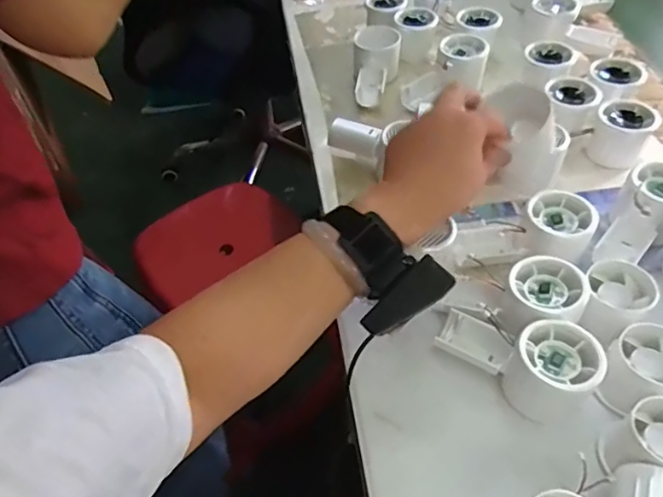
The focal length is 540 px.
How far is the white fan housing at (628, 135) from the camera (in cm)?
57.2
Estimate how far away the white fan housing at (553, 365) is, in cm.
40.2
